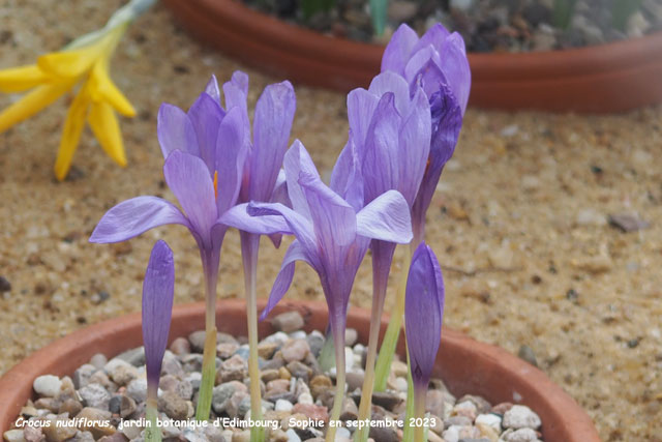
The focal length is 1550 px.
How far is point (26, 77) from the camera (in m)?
0.74
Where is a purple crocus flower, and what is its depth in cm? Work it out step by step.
Pixel: (261, 189)
Endpoints: (251, 438), (267, 87)
Size in pixels = sqrt((267 - 251)^2 + (438 - 87)^2) = 351 px
Actual size ≈ 11.3 cm
Distance from the camera = focal length * actual size / size in pixels = 1550 * 11.3 / 351 = 49.9 cm
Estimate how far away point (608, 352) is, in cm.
70.6
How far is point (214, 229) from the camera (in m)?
0.50
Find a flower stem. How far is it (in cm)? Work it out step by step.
Pixel: (208, 336)
Endpoints: (204, 419), (212, 249)
Size in pixels = sqrt((212 - 204)^2 + (419 - 249)^2) = 170 px
Actual size ≈ 5.7 cm
Distance from the camera = focal length * actual size / size in pixels = 1550 * 5.7 / 170 = 52.0 cm
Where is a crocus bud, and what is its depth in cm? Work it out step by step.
Pixel: (157, 311)
Endpoints: (151, 395), (161, 240)
Size in pixels = sqrt((161 - 151)^2 + (395 - 240)^2) = 155 px
Actual size ≈ 4.8 cm
Distance from the camera = focal length * actual size / size in pixels = 1550 * 4.8 / 155 = 48.0 cm
